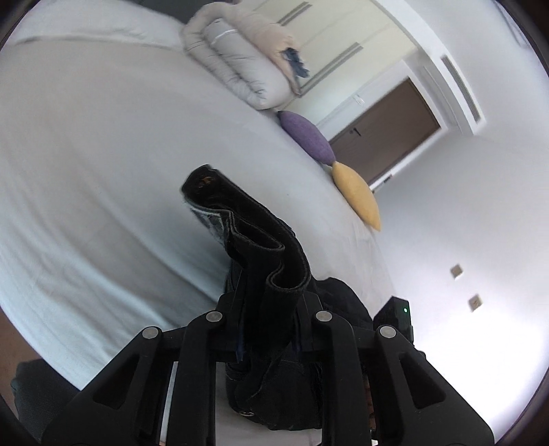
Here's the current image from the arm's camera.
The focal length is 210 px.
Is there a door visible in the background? Yes, there is.
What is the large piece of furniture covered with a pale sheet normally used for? Sleeping or resting
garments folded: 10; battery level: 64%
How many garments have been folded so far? So far, 10 garments have been folded.
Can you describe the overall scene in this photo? A tilted view shows a bedroom with a large bed covered in a pale sheet, with rolled bedding and two colourful cushions along its far side. Dark, crumpled fabric lies on the near part of the bed, just beyond a black gripper. White walls and a brown door are visible in the background.
From where the camera stands, is the rolled beige duvet near (240, 61) or the yellow cushion near (357, 195) closer? The rolled beige duvet
